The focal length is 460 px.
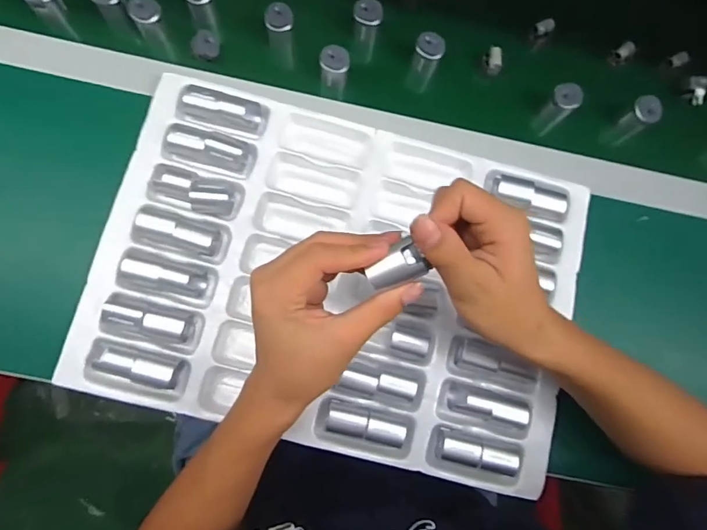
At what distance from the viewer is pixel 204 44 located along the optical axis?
1.567ft

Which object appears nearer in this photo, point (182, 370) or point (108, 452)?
point (182, 370)

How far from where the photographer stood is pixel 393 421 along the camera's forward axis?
0.419 m

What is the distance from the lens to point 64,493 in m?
1.031

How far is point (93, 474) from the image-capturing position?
106.5 cm

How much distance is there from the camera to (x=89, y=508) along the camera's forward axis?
3.419ft

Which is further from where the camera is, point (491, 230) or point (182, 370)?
point (182, 370)

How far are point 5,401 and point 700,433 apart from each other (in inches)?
47.18

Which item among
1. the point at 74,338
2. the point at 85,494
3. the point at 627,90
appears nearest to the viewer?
the point at 74,338

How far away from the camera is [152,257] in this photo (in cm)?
42.7

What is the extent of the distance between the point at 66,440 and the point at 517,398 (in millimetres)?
1063

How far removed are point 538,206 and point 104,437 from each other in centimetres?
110.4

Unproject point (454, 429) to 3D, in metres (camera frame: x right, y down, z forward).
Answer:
(0.095, 0.155, 0.430)

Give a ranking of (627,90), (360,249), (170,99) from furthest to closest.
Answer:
1. (627,90)
2. (170,99)
3. (360,249)

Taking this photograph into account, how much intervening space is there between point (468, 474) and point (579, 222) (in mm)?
273

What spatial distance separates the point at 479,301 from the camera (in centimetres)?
29.0

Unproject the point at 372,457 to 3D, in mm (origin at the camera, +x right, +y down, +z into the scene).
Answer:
(17, 177, 421)

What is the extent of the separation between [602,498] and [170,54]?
2.055 ft

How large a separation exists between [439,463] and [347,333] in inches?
8.15

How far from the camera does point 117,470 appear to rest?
1081mm

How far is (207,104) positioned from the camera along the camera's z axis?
44.8 cm

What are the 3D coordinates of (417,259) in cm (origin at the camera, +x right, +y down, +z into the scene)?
(4.0, -0.3, 28.4)

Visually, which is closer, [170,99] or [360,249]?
[360,249]
